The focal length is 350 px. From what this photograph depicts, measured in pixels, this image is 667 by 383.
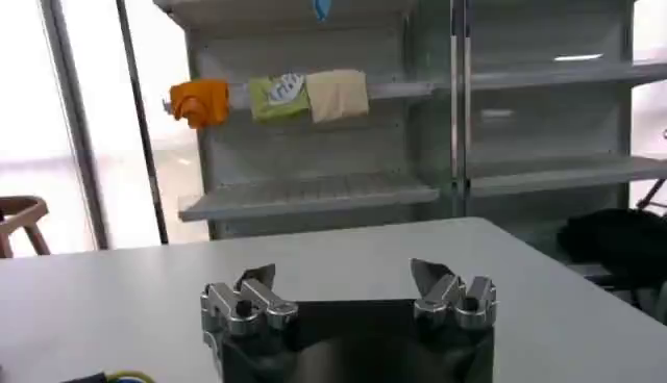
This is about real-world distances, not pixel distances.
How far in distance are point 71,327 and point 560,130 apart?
1.81 m

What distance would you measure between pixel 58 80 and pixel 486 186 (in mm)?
2016

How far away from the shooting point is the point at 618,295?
1.15 metres

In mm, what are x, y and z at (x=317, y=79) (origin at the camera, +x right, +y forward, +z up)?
(-66, 1123, 385)

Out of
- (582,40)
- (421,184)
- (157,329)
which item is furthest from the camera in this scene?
(582,40)

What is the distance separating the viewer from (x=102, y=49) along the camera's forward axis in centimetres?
165.5

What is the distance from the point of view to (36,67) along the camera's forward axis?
5.501 feet

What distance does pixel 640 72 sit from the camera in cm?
117.5

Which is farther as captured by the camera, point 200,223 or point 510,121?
point 200,223

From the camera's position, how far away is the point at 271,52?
1.47 metres

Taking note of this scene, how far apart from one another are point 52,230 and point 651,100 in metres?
3.06

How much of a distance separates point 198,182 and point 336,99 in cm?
94.7

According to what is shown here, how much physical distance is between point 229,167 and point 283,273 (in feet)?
3.71

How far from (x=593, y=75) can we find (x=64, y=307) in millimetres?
1535

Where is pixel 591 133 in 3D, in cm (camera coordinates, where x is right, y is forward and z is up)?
(116.3, 156.5, 29.5)

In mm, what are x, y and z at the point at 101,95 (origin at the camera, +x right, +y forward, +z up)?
(-1169, 1693, 509)

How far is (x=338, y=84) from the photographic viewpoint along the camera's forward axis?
44.24 inches

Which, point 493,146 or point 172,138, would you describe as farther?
point 172,138

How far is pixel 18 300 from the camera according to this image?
474 mm

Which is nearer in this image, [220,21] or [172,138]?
[220,21]

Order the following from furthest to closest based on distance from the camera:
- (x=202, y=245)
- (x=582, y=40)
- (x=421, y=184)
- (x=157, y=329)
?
(x=582, y=40)
(x=421, y=184)
(x=202, y=245)
(x=157, y=329)

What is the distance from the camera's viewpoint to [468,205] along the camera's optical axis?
3.630ft

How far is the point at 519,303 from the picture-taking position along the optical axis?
370 millimetres
